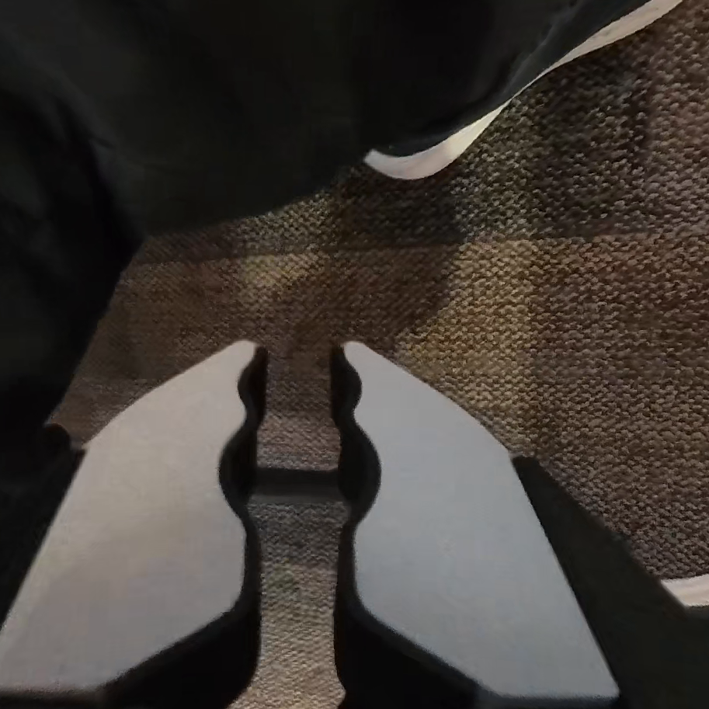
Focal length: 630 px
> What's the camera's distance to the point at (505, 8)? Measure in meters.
That's 0.318 meters.
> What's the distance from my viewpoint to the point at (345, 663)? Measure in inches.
The camera is 3.0 inches from the point at (345, 663).
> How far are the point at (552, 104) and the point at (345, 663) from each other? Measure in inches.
approx 20.3 inches
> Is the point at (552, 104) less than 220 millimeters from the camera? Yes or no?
No.
